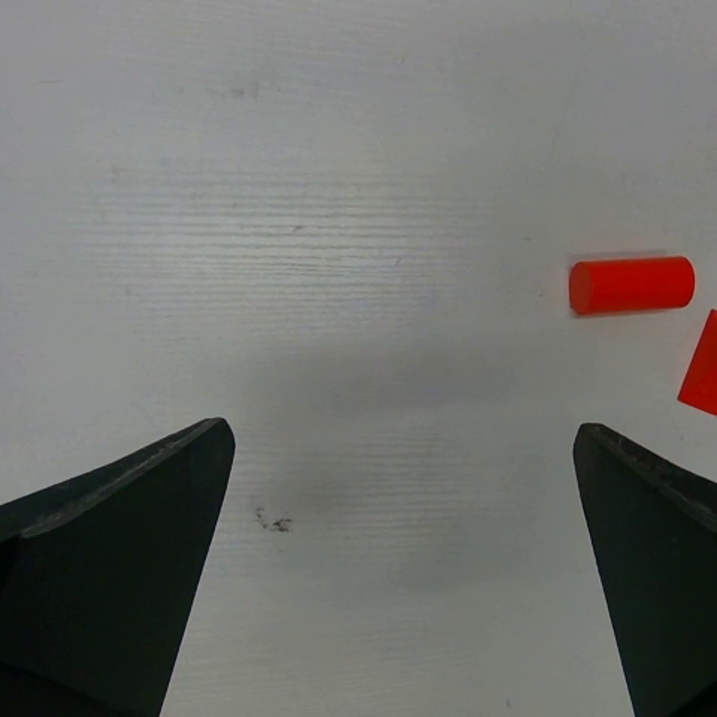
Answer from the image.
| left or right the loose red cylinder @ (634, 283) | right |
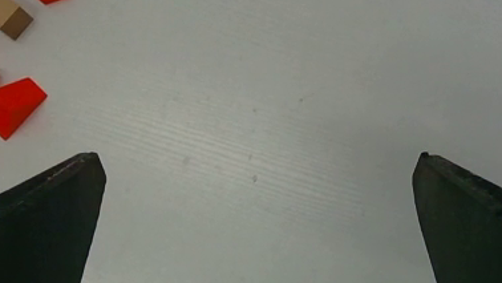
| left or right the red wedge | left |
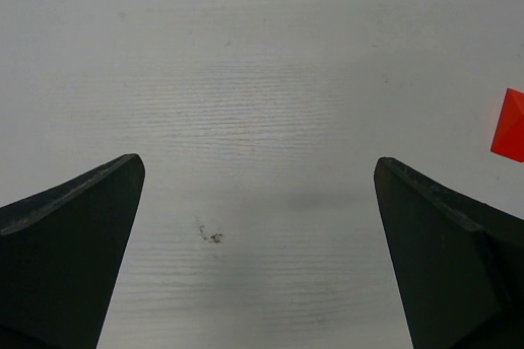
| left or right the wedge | right |
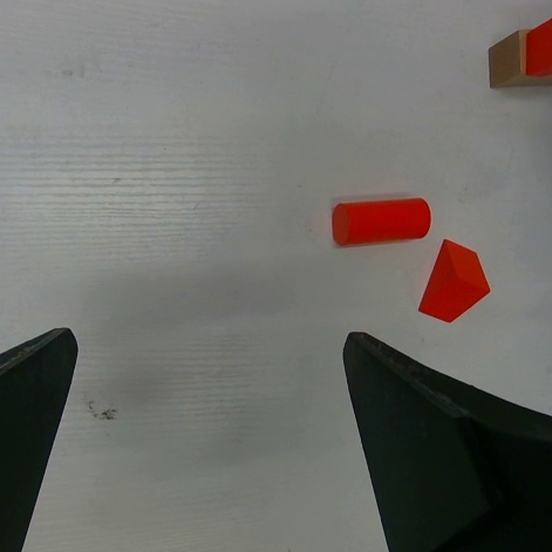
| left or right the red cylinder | right |
